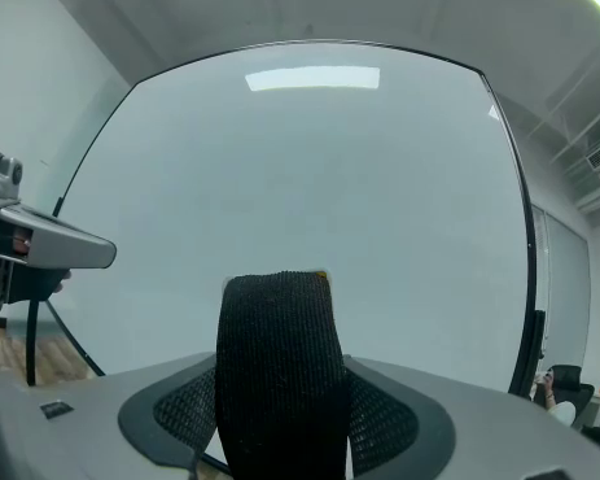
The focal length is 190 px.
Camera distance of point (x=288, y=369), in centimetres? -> About 7.9 cm.
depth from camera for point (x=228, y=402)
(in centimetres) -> It's roughly 7.3 cm from the lens.
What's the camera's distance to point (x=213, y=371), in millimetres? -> Its depth is about 80 mm.
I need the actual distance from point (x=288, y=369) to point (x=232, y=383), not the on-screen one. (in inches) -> 1.2 in or so.
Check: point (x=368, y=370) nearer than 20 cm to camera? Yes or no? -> Yes
